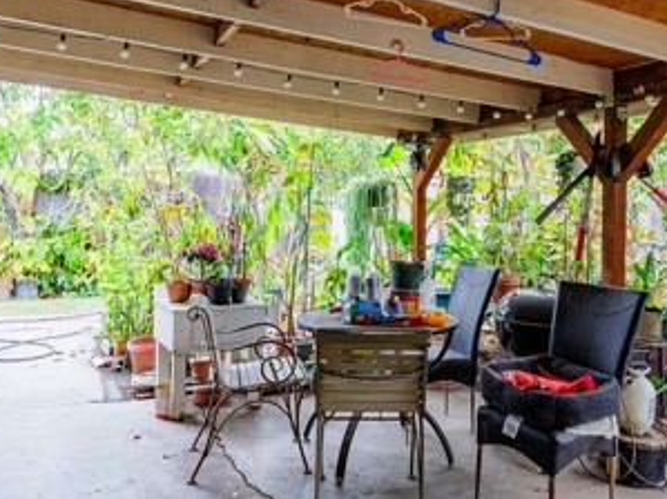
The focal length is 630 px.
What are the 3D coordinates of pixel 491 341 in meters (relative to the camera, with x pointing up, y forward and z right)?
(-0.81, 5.59, 1.43)

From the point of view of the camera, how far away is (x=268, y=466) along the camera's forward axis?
358cm

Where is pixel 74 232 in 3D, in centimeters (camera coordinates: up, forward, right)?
(24, 824, -317)

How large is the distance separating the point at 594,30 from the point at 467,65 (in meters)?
0.71

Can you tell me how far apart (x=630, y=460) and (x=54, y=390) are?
4.08 metres

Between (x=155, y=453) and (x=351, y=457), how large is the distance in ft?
3.64

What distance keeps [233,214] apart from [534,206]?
290cm

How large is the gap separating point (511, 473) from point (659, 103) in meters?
2.33

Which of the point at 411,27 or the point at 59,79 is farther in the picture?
the point at 59,79

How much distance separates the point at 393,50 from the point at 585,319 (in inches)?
66.4

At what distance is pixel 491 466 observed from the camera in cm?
353

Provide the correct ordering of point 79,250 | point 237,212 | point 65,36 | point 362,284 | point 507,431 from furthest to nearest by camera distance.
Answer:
point 79,250 > point 237,212 > point 362,284 > point 65,36 > point 507,431

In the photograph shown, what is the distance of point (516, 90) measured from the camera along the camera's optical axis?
4.41 metres

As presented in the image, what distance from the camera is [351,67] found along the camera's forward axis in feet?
12.5

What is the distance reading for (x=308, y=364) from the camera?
407cm

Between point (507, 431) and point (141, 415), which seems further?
point (141, 415)

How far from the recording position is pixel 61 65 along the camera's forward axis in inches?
164

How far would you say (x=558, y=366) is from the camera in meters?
3.13

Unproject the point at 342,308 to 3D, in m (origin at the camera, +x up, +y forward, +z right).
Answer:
(-0.34, 3.83, 0.07)

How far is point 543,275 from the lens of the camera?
5504 millimetres

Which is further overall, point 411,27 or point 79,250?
point 79,250

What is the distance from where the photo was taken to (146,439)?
4.00 metres

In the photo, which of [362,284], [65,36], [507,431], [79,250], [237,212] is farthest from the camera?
[79,250]
